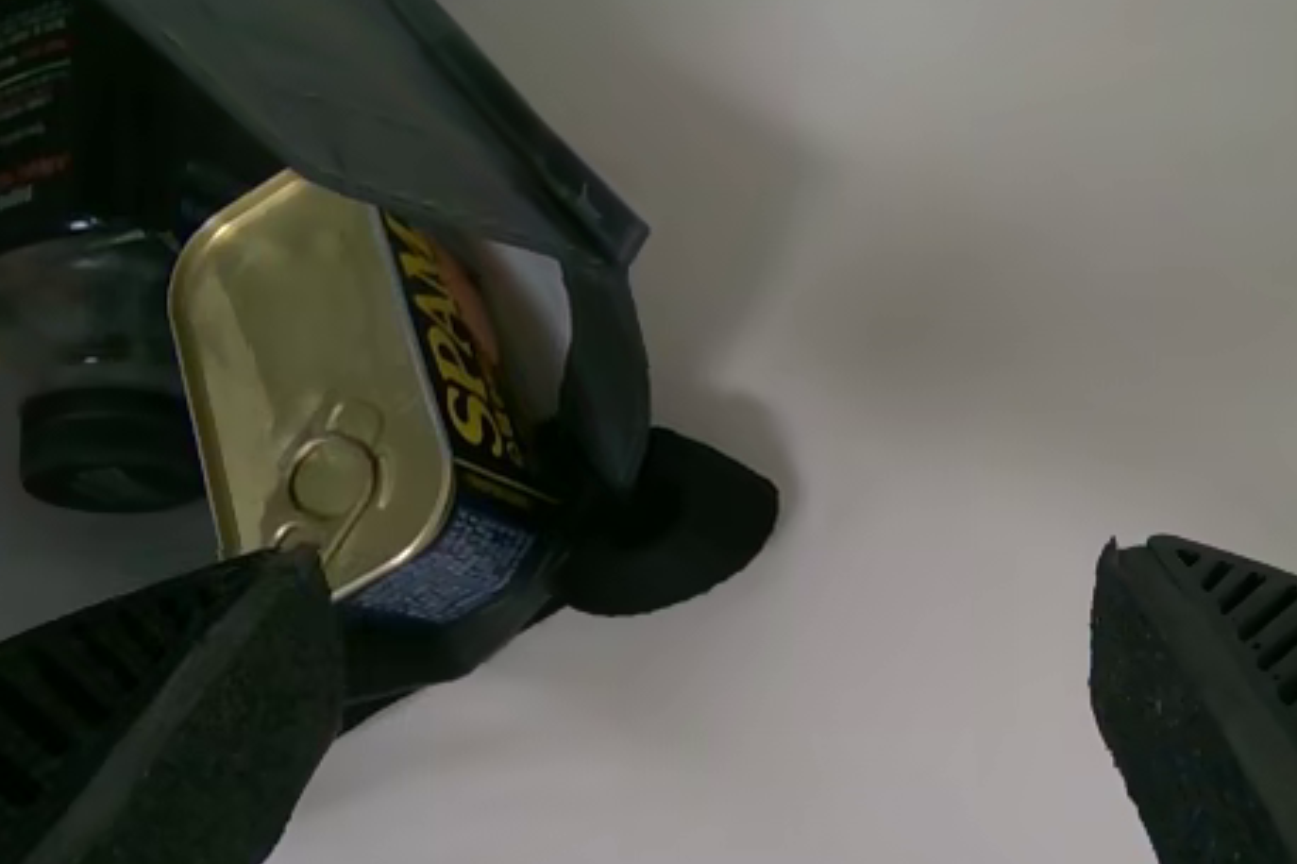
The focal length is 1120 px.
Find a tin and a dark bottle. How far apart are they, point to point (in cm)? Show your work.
Tin: at (361, 434), depth: about 22.5 cm
Dark bottle: at (92, 162), depth: about 24.8 cm
Offset in the image plane: about 9.4 cm
Depth offset = 24.8 - 22.5 = 2.3 cm
Straight-line distance = sqrt(offset in the image plane^2 + depth offset^2) = sqrt(9.4^2 + 2.3^2) = 9.7 cm
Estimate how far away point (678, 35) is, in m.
0.280
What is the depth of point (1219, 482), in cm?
22.0
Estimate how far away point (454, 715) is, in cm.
25.8
